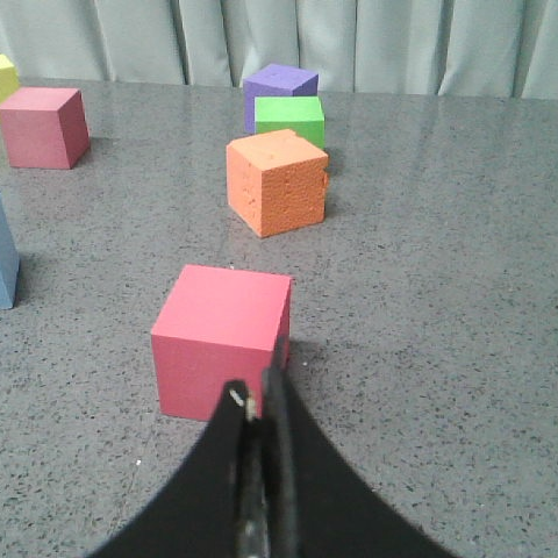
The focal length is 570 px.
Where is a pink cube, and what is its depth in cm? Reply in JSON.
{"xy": [41, 119], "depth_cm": 53.6}
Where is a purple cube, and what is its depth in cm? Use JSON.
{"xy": [277, 80], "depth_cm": 59.5}
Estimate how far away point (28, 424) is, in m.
0.311
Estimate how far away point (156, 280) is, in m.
0.416
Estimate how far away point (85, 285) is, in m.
0.413
